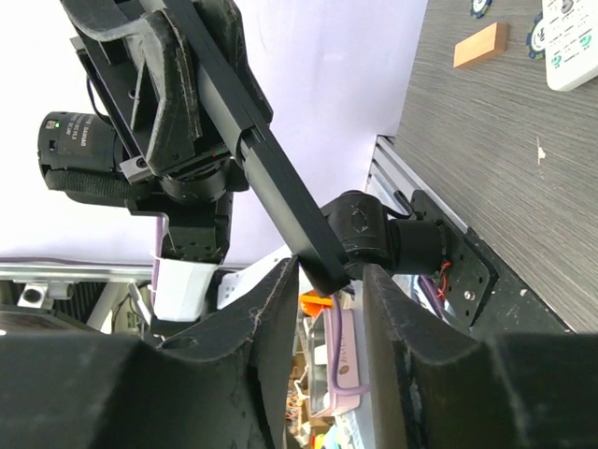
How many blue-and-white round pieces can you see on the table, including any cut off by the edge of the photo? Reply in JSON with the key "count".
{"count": 2}
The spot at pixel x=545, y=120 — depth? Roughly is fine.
31 cm.
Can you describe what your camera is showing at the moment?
I see the edge of a grey wood-grain table, with a small tan block and a white object with green markings towards the top right. Black robot arm parts fill much of the left and middle, in front of a pale wall. My dark gripper fingers are at the bottom, with some colourful clutter visible below the table.
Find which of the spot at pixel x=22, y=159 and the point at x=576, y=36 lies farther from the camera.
The spot at pixel x=22, y=159.
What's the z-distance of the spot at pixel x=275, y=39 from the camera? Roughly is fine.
62 cm.
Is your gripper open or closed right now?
It's open, with a gap between the fingers.
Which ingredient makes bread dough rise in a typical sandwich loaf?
Yeast
